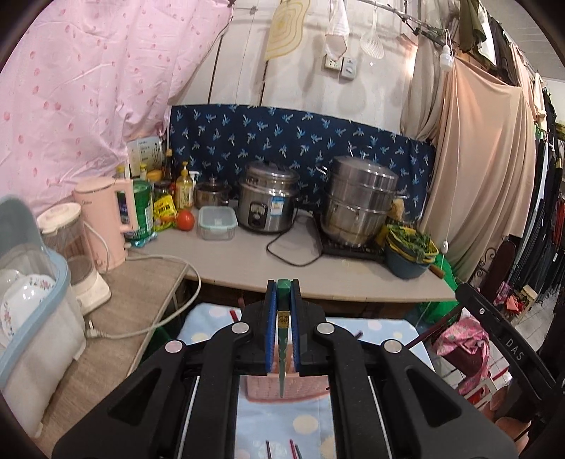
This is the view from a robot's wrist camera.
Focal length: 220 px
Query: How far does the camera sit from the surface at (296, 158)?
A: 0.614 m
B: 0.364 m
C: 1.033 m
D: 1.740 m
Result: C: 1.033 m
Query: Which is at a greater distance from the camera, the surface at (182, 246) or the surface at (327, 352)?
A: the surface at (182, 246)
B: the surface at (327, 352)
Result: A: the surface at (182, 246)
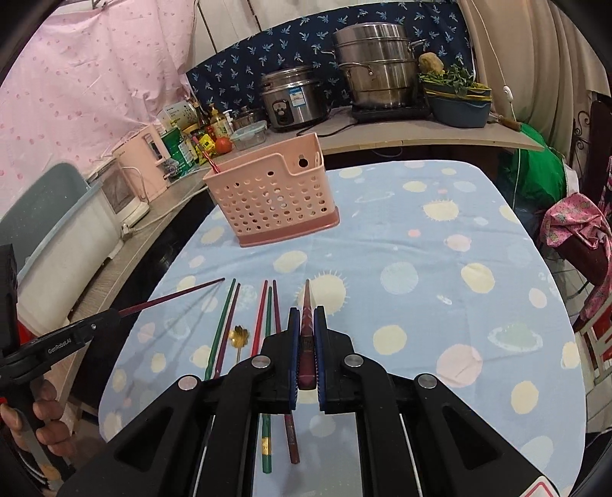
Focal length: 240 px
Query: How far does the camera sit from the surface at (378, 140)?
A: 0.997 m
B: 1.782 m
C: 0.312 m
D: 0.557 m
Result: D: 0.557 m
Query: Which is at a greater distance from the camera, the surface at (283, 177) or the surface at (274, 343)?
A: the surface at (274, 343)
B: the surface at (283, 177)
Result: B: the surface at (283, 177)
